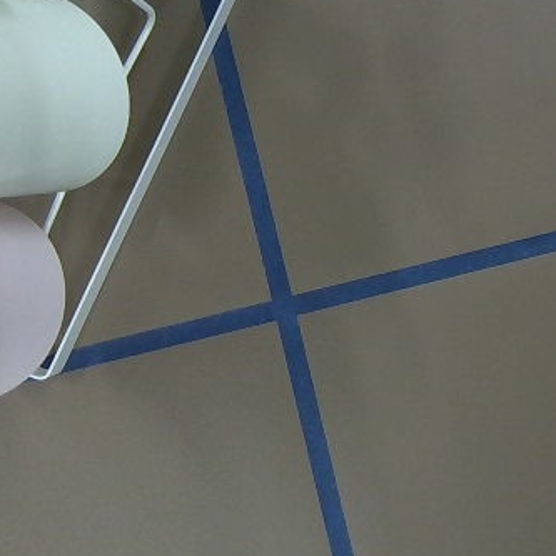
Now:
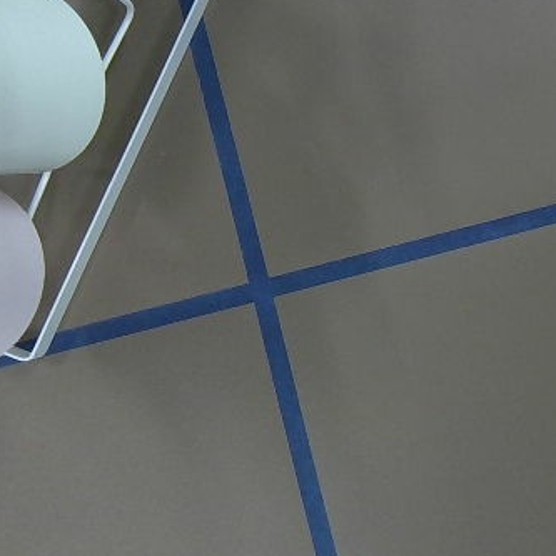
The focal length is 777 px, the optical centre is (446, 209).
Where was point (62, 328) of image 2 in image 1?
[79, 344]
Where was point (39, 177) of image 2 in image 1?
[56, 193]
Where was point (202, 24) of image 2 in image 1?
[226, 31]
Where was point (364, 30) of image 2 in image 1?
[394, 40]
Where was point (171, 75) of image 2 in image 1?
[193, 85]
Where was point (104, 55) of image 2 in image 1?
[125, 65]
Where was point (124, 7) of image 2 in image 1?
[144, 13]
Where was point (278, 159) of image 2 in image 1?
[302, 173]
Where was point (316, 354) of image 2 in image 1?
[340, 375]
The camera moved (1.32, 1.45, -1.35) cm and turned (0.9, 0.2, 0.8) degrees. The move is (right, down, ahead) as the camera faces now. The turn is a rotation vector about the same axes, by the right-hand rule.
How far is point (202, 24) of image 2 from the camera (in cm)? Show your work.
Match in image 1: (226, 31)
Lens distortion: small
Without the rotation = (226, 31) rotated by (-0.9, -0.2, -0.8) degrees = (221, 47)
Disparity in y = 47 − 24 = 23 px
Pixels from centre = 47 − 209 = -162 px
Depth = (focal length × move down − pixels from centre × move ahead) ÷ disparity = (777 × 1.45 − (-162) × (-1.35)) ÷ 23 = (1126.65 − 218.7) ÷ 23 = 907.95 ÷ 23 = 39.5 cm
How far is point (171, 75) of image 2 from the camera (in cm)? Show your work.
Match in image 1: (193, 85)
Lens distortion: small
Without the rotation = (193, 85) rotated by (-0.9, -0.2, -0.8) degrees = (189, 101)
Disparity in y = 101 − 75 = 26 px
Pixels from centre = 101 − 209 = -108 px
Depth = (focal length × move down − pixels from centre × move ahead) ÷ disparity = (777 × 1.45 − (-108) × (-1.35)) ÷ 26 = (1126.65 − 145.8) ÷ 26 = 980.85 ÷ 26 = 37.7 cm
